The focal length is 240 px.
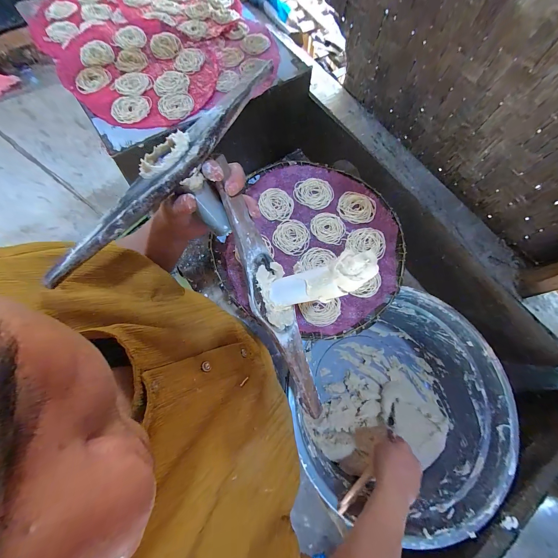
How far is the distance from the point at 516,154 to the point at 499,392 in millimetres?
500

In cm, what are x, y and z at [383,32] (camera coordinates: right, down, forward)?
(26.7, -63.2, 61.7)

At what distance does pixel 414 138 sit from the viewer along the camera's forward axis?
702 millimetres

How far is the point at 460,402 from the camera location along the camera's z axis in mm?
536

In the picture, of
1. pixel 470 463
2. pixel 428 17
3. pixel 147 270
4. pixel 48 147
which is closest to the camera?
pixel 147 270

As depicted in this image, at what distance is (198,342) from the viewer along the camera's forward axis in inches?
11.14

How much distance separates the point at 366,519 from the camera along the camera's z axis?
0.34 meters

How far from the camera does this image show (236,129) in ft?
2.11

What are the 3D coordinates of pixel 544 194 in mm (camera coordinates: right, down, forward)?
(579, -184, 526)

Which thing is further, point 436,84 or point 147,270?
point 436,84

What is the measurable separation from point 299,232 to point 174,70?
503mm

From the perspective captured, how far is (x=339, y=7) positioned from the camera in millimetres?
689

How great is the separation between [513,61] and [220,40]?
65.7 cm

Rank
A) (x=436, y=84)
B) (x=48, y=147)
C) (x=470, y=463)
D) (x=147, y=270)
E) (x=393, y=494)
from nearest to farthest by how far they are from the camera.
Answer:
1. (x=147, y=270)
2. (x=393, y=494)
3. (x=470, y=463)
4. (x=436, y=84)
5. (x=48, y=147)

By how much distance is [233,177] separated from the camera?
260 millimetres

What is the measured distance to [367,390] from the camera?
1.924ft

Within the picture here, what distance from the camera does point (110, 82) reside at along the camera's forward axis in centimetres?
55.1

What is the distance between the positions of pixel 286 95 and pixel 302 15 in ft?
2.03

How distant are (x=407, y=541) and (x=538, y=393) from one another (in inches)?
16.10

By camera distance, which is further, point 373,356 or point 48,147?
point 48,147

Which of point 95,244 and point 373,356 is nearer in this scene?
point 95,244

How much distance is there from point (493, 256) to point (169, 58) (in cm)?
96.1

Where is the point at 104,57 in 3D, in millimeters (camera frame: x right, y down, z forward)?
(-415, -527, 575)
